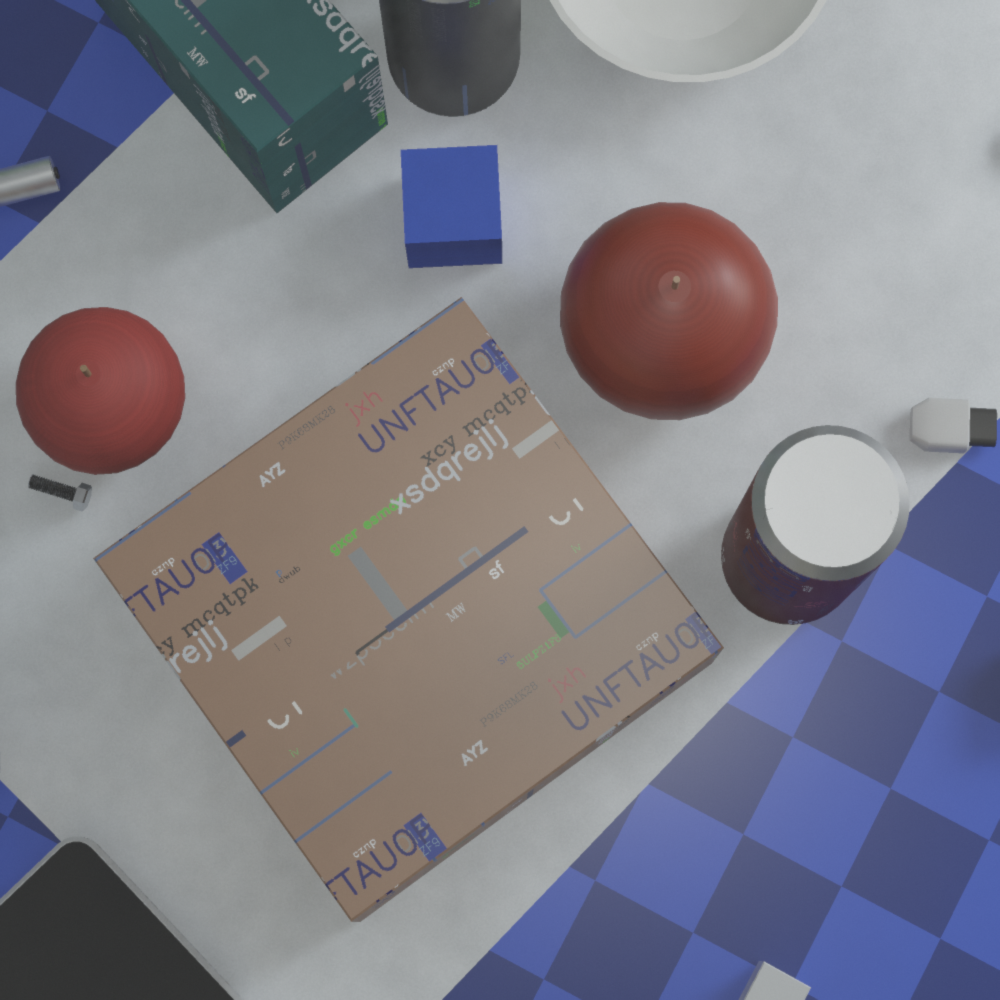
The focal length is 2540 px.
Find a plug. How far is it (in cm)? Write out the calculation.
Location: (951, 425)
Edge pixels: (953, 399), (953, 452)
Apparent size = 452 - 399 = 53 px
Physical size ≈ 2.1 cm
Depth = focal length · physical size / apparent size = 2540 · 2.1 / 53 = 100.6 cm
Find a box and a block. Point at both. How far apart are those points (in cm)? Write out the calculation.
Box: pixel (409, 609), depth ≈ 92.0 cm
Block: pixel (451, 206), depth ≈ 96.6 cm
Gap in the image plane ≈ 15.2 cm
Depth gap = 96.6 - 92.0 = 4.6 cm
Straight-line distance = √(gap in the image plane² + depth gap²) = √(15.2² + 4.6²) = 15.9 cm
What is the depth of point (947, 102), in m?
1.011
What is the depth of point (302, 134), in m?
0.944
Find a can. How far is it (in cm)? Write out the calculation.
Location: (814, 524)
Edge pixels: (758, 470), (866, 578)
Apparent size = √((866 - 758)² + (578 - 470)²) = 153 px
Physical size ≈ 5.1 cm
Depth = focal length · physical size / apparent size = 2540 · 5.1 / 153 = 84.7 cm
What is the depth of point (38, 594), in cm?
98.0
